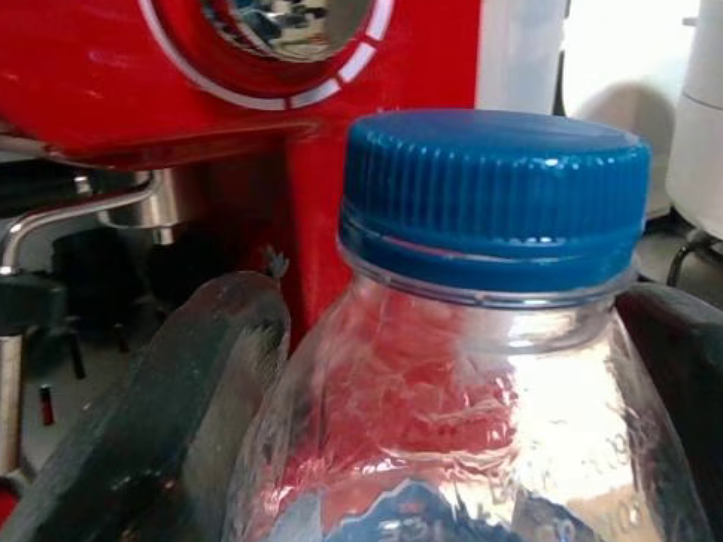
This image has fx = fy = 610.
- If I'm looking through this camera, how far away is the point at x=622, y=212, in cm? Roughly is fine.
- 6 cm
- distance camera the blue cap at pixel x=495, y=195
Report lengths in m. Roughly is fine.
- 0.06 m
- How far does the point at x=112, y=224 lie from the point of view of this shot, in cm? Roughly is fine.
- 26 cm
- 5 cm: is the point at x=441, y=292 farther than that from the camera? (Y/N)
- Y
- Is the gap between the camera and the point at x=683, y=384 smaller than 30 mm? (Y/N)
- N
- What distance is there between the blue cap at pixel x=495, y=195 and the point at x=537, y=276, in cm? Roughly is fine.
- 1 cm
